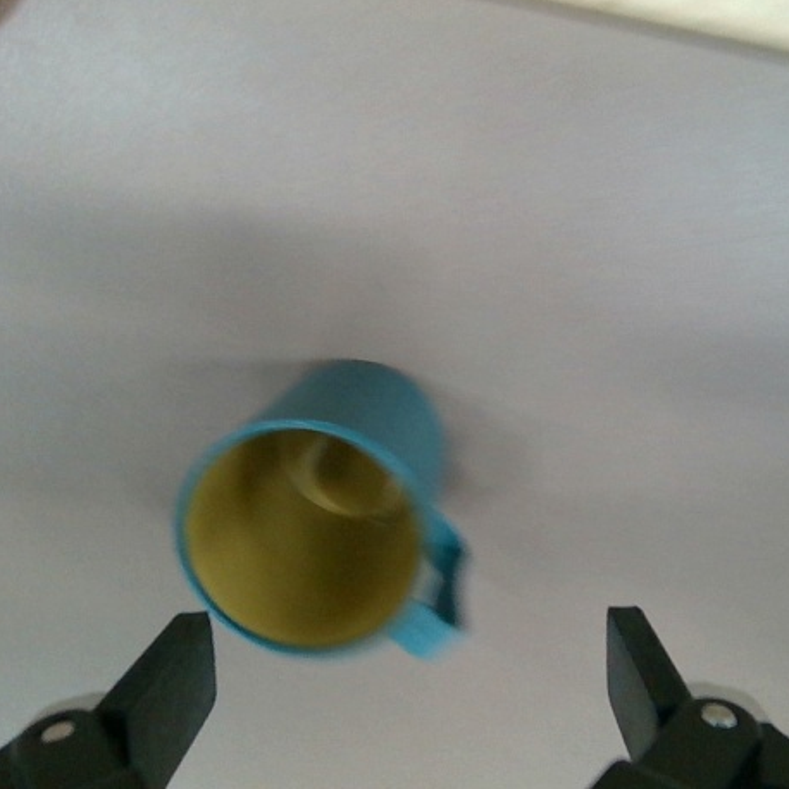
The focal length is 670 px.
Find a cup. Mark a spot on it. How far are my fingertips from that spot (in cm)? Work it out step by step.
Where the fingertips would meet: at (411, 620), depth ≈ 16.4 cm
Cup: at (316, 543), depth ≈ 28.4 cm
Ahead = object depth - fingertip depth = 28.4 - 16.4 = 12.0 cm
Right of the fingertips ≈ -4.9 cm
Down from the fingertips ≈ 1.1 cm
Straight-line distance = sqrt(ahead^2 + right^2 + down^2) = sqrt(12.0^2 + (-4.9)^2 + 1.1^2) = 13.0 cm
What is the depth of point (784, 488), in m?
0.292
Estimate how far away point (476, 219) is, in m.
0.272
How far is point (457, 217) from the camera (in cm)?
27.2
